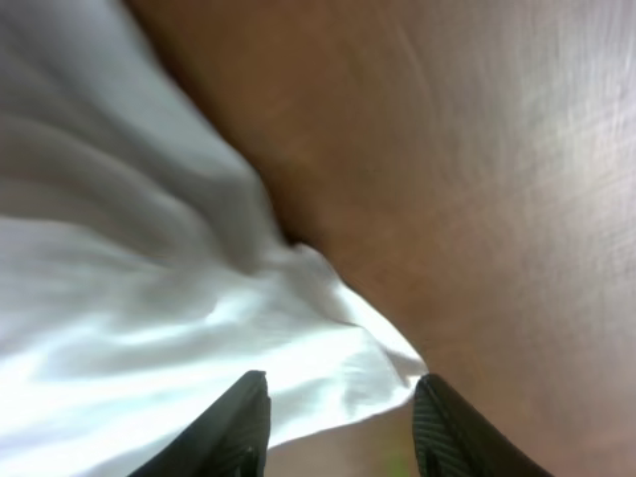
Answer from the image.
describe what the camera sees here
A blurry close-up from above of a rumpled piece of fabric on a brown surface, with two dark gripper fingers at the bottom edge.
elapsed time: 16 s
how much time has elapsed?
16 seconds have elapsed.
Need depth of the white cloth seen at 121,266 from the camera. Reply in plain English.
Estimated at 11.0 cm.
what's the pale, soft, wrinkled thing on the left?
a white cloth
